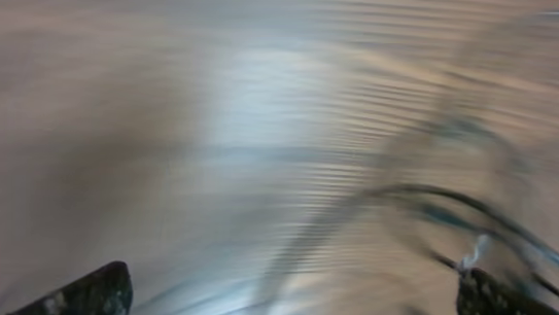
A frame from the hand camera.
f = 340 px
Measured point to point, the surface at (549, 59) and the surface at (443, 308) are 0.24 metres apart.
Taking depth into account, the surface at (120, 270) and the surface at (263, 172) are 0.14 metres apart.
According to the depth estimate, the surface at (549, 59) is 0.28 metres from the camera.
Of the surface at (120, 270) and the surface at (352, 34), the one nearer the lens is the surface at (120, 270).
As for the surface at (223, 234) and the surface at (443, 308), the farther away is the surface at (443, 308).
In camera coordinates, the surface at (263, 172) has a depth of 0.23 metres.
